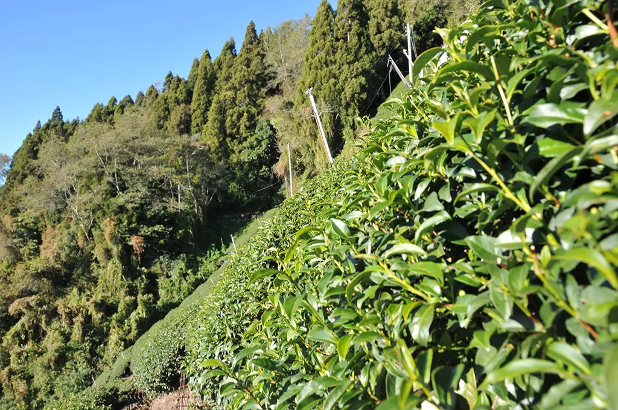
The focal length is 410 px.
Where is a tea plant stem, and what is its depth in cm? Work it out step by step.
Location: (554, 292)
Opposite edges: (523, 249), (595, 337)
Apparent span = √((595 − 523)² + (337 − 249)²) = 114 px
True span ≈ 10.6 cm
Depth = focal length × true span / apparent span = 410 × 10.6 / 114 = 38.1 cm
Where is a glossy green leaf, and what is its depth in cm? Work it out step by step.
Location: (521, 369)
Opposite edges: (481, 383), (559, 365)
Apparent span = √((559 − 481)² + (383 − 365)²) = 80 px
True span ≈ 7.3 cm
Depth = focal length × true span / apparent span = 410 × 7.3 / 80 = 37.4 cm
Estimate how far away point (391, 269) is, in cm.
43.0
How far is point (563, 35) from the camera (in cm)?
41.1
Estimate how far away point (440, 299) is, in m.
0.410
